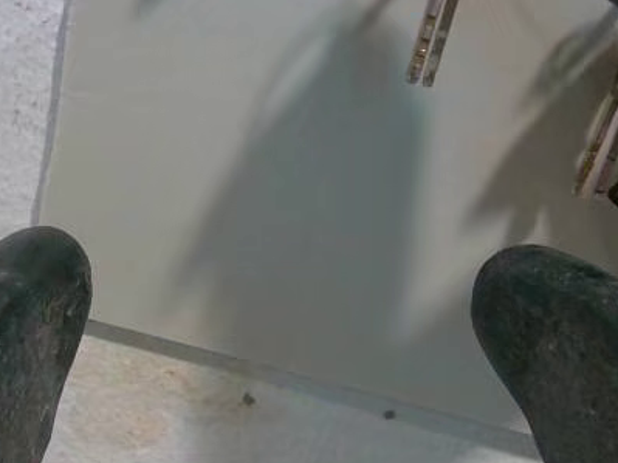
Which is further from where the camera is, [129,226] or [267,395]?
[267,395]

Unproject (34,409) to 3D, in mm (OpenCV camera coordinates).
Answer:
(-34, 22, 76)

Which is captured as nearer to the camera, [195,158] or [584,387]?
[584,387]

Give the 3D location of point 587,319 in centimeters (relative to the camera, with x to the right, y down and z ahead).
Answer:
(3.3, 1.1, 7.9)

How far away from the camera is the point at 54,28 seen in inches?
7.99

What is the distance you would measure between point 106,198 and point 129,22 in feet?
0.21

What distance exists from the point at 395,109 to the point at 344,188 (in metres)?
0.03

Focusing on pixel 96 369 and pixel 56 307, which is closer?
pixel 56 307

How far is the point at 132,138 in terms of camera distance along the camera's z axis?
0.21 metres

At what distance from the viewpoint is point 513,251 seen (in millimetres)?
101

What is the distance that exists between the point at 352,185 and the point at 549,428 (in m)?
0.14

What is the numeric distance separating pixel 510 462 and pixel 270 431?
0.310 ft

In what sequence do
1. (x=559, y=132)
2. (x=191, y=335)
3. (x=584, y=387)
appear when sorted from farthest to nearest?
1. (x=191, y=335)
2. (x=559, y=132)
3. (x=584, y=387)

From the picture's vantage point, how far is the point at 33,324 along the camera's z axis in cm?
7.2

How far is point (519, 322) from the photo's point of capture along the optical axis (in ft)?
0.31

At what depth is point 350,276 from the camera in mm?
229

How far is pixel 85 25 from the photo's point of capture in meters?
0.20

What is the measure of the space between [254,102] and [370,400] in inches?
4.82

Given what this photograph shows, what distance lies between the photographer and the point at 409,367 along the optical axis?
0.791 ft

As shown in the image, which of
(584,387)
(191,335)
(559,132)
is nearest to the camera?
(584,387)

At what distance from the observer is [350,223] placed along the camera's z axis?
8.75 inches

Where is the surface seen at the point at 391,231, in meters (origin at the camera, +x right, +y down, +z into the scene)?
(0.028, 0.000, 0.223)

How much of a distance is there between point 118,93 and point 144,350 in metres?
0.10
